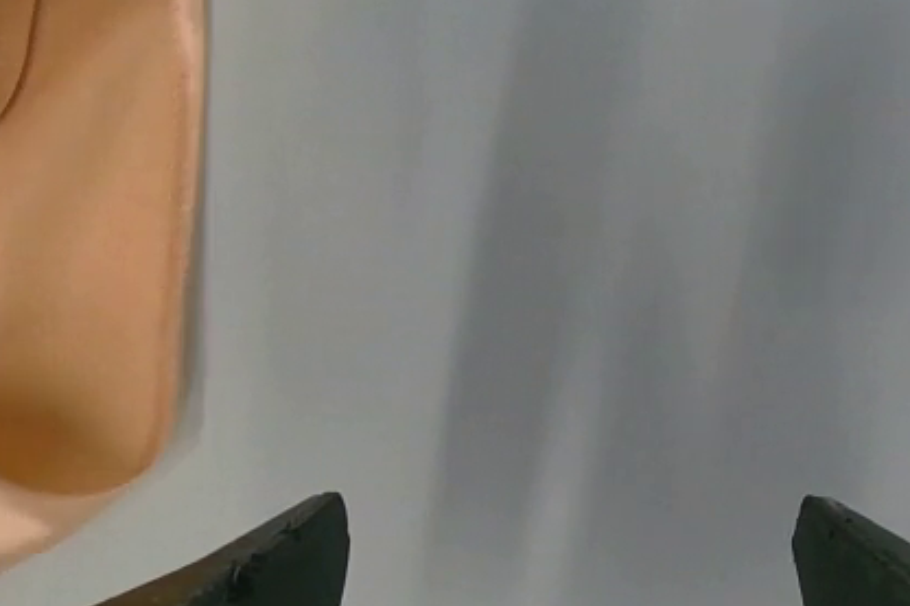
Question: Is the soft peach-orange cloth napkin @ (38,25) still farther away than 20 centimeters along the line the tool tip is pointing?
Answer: No.

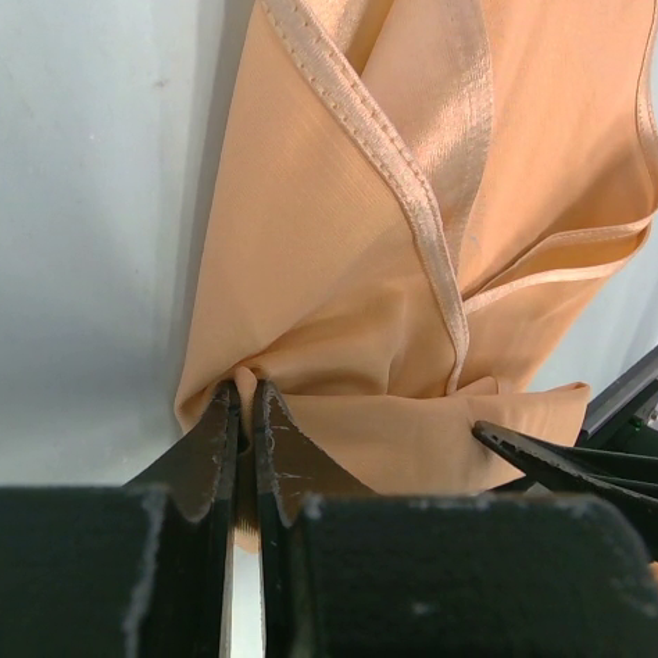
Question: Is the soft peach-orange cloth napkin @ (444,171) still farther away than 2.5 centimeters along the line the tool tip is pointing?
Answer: Yes.

